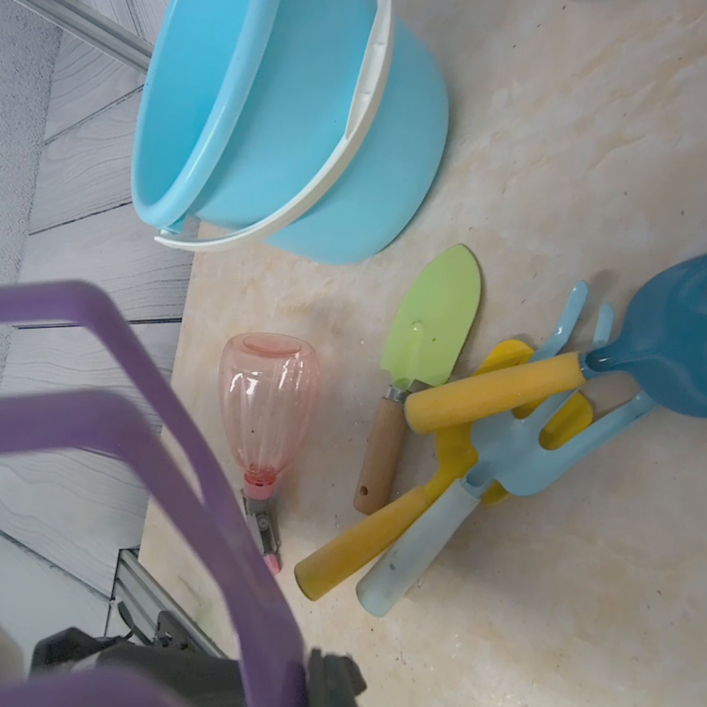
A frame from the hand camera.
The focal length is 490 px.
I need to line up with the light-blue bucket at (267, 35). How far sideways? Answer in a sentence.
The arm's lateral step to align the jaws with the light-blue bucket at (267, 35) is 1.7 cm to the left.
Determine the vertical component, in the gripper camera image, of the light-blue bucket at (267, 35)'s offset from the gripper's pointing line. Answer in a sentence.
For the arm to point straight at the light-blue bucket at (267, 35), its up/down shift in the gripper's own frame is 12.3 cm up.
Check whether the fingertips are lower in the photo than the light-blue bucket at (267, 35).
Yes.
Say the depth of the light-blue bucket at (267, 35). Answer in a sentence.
The estimated depth of the light-blue bucket at (267, 35) from the camera is 22.9 cm.
